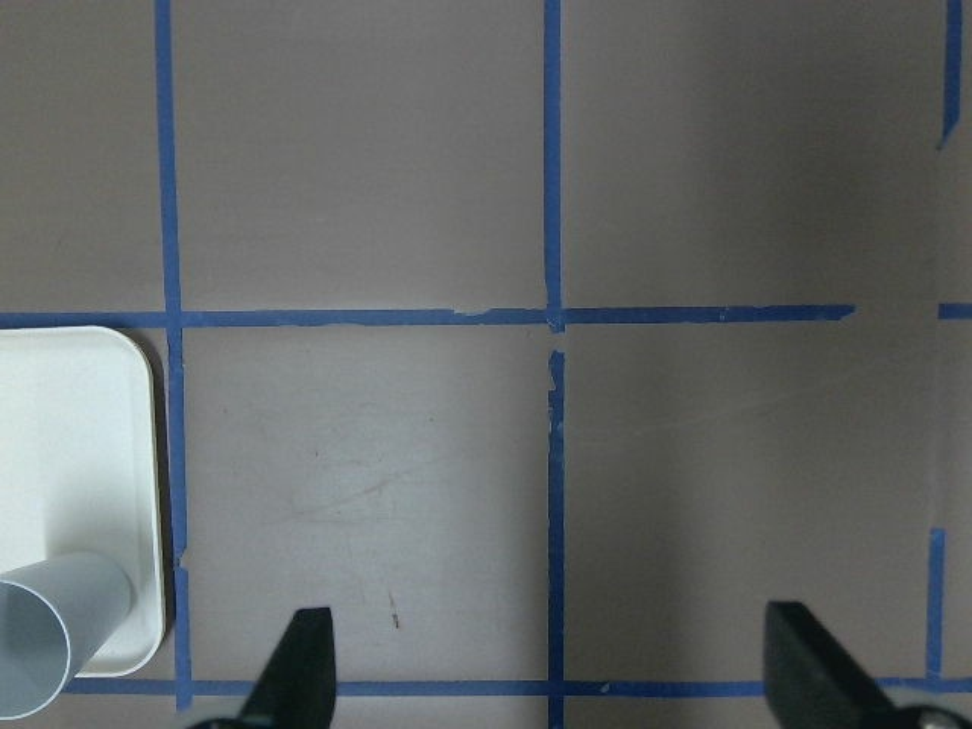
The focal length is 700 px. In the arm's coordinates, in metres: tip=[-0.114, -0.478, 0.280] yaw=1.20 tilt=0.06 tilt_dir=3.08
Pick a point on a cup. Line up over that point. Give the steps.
Cup: pixel (66, 603)
Where the gripper would land: (518, 435)
Offset right in the picture ≈ -0.249 m
Offset up in the picture ≈ -0.079 m
Picture right, in the arm's axes = (cos(yaw), sin(yaw)) = (cos(1.20), sin(1.20)) = (0.362, 0.932)
Picture up, in the arm's axes = (-sin(yaw), cos(yaw)) = (-0.932, 0.362)
Move = offset right · picture right + offset up · picture up = -0.249 · (0.362, 0.932) + (-0.079) · (-0.932, 0.362) = (-0.017, -0.261) m
Target = tip + move = (-0.114, -0.478) + (-0.017, -0.261) = (-0.131, -0.739) m
Length of the move = √((-0.017)² + (-0.261)²) = 0.262 m
Lined up to begin with (within 0.02 m)? 0.262 ≥ 0.02, so no
